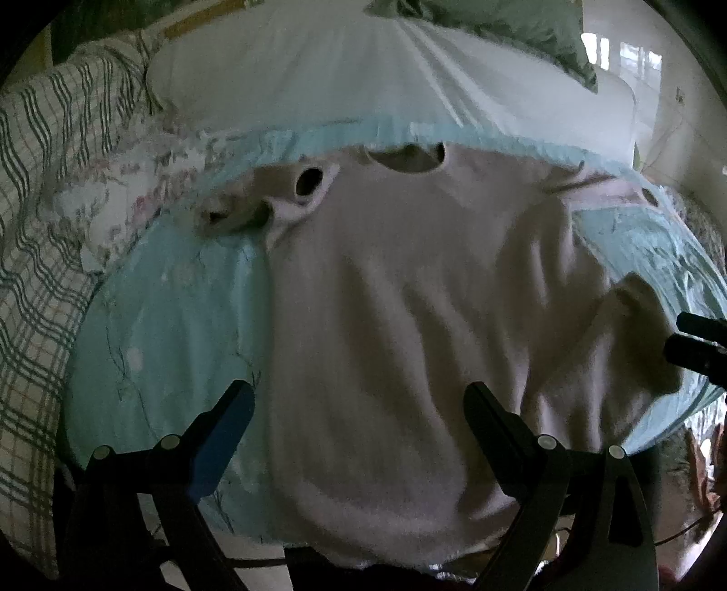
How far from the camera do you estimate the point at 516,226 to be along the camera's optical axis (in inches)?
12.83

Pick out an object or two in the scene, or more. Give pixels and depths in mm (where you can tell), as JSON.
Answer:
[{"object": "plaid blanket", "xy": [41, 227]}, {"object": "green cushion", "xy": [513, 27]}, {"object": "light blue quilt", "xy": [172, 318], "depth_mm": 274}, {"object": "white pillow", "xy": [317, 77], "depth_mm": 459}]

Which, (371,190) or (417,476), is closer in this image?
(417,476)

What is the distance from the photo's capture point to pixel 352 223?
0.341m

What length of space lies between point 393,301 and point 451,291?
0.199ft

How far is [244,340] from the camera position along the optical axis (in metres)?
0.248

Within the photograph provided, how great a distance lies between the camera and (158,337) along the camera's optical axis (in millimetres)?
257

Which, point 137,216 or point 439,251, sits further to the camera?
point 137,216

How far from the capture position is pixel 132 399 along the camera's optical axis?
0.207 meters

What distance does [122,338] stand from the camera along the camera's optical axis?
259 millimetres

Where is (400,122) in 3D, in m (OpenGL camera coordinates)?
(0.091, 0.406, -0.523)

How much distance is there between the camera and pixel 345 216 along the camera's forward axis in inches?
13.80

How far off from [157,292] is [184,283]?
46 mm

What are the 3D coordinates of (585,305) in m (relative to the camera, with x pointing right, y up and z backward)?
(0.244, 0.000, -0.233)

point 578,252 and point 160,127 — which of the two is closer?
point 578,252

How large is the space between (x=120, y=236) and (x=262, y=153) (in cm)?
32.9

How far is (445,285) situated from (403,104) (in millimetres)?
501

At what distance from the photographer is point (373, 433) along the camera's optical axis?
186 millimetres
